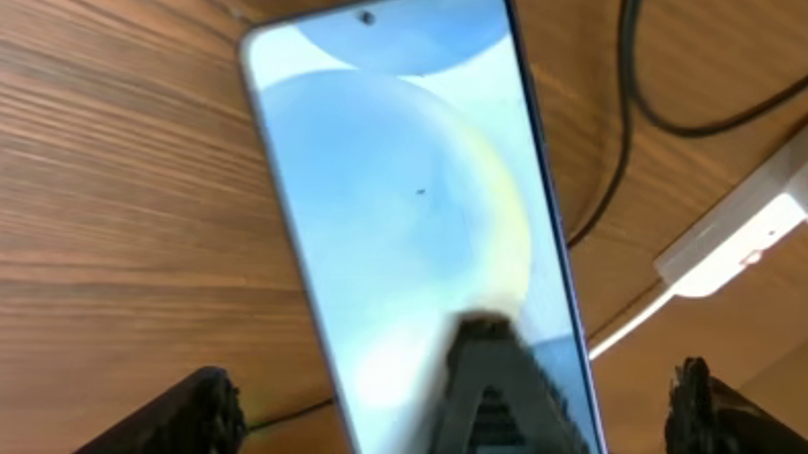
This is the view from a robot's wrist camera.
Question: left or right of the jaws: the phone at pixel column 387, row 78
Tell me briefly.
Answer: That's left.

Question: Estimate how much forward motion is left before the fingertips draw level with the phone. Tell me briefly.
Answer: Roughly 3.8 inches.

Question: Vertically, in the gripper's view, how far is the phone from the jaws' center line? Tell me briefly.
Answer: A correction of 0.7 inches up.

